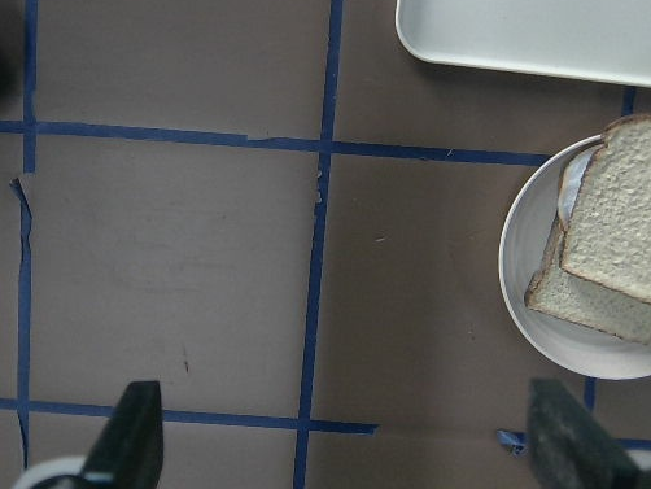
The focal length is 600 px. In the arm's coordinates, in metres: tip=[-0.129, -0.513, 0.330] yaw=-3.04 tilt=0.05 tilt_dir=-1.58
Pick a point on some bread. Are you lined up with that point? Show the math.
Bread: pixel (562, 295)
Going straight down, the gripper lands at: (309, 224)
Error right in the image ~ 0.202 m
Error up in the image ~ -0.061 m
Image right, in the arm's axes = (cos(yaw), sin(yaw)) = (cos(-3.04), sin(-3.04)) = (-0.995, -0.101)
Image up, in the arm's axes = (-sin(yaw), cos(yaw)) = (0.101, -0.995)
Move = error right * image right + error up * image up = 0.202 * (-0.995, -0.101) + (-0.061) * (0.101, -0.995) = (-0.207, 0.040) m
Goal = tip + move = (-0.129, -0.513) + (-0.207, 0.040) = (-0.336, -0.473) m
Distance to move = sqrt((-0.207)**2 + 0.040**2) = 0.211 m
Lined up (within 0.02 m)? 0.211 >= 0.02, so no
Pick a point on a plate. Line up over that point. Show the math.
Plate: pixel (593, 353)
Going straight down, the gripper lands at: (309, 224)
Error right in the image ~ 0.229 m
Error up in the image ~ -0.111 m
Image right, in the arm's axes = (cos(yaw), sin(yaw)) = (cos(-3.04), sin(-3.04)) = (-0.995, -0.101)
Image up, in the arm's axes = (-sin(yaw), cos(yaw)) = (0.101, -0.995)
Move = error right * image right + error up * image up = 0.229 * (-0.995, -0.101) + (-0.111) * (0.101, -0.995) = (-0.239, 0.087) m
Goal = tip + move = (-0.129, -0.513) + (-0.239, 0.087) = (-0.368, -0.426) m
Distance to move = sqrt((-0.239)**2 + 0.087**2) = 0.254 m
Lined up before the move (within 0.02 m)? 0.254 >= 0.02, so no
